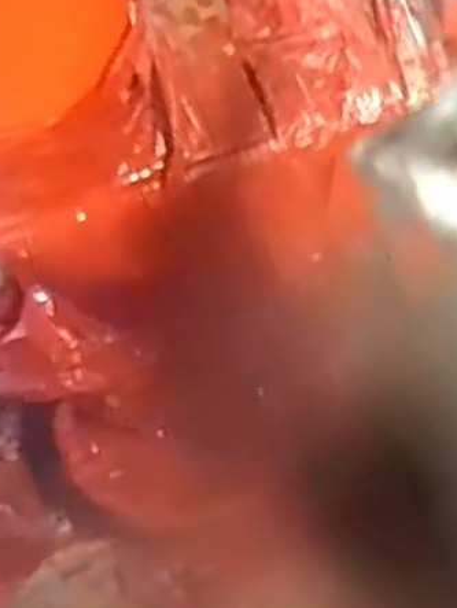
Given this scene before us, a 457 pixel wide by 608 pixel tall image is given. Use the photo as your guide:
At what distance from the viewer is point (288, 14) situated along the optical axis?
27.11 inches

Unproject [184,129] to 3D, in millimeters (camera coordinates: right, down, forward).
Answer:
(-26, -104, 659)

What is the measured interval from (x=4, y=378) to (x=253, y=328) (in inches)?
7.28

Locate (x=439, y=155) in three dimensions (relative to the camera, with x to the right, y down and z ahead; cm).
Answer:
(7.6, -5.3, 39.8)

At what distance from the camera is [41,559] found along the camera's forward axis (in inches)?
31.63

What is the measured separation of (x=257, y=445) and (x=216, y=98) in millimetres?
267

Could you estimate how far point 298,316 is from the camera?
760 millimetres

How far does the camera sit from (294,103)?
67.3 cm

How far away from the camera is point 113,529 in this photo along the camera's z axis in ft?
2.64

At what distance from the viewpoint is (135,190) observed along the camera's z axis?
0.65 metres

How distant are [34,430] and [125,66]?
32.4 cm

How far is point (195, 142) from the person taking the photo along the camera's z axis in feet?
2.17

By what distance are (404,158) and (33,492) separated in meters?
0.50

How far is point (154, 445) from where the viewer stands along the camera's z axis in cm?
80.0

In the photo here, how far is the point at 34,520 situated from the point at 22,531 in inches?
0.46

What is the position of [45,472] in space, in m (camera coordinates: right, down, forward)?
(-0.135, 0.125, 0.814)

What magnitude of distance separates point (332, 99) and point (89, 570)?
0.38 metres

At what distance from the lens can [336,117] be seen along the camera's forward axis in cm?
67.5
